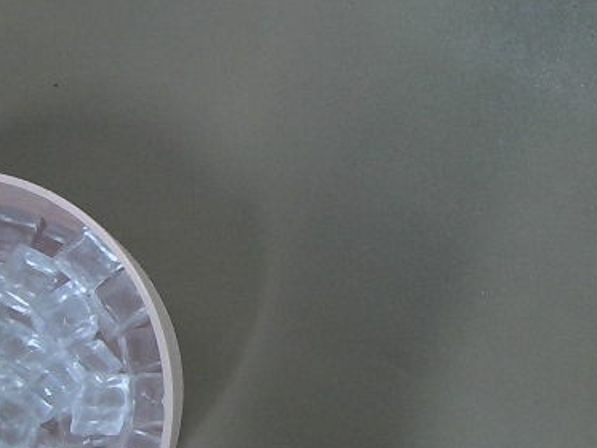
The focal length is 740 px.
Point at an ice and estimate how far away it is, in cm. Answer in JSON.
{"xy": [84, 260], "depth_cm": 32.8}
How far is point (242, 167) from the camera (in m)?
0.403
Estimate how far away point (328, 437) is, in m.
0.385
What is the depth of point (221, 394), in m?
0.393
